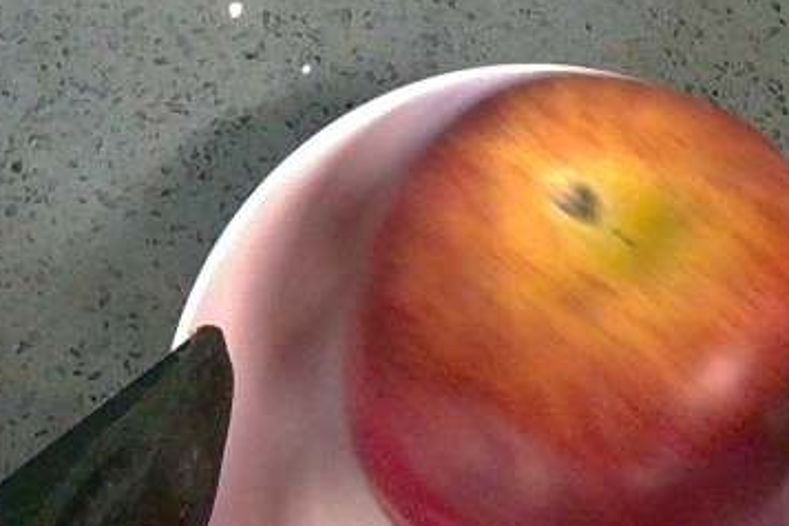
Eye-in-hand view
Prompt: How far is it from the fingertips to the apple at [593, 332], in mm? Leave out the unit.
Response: 5

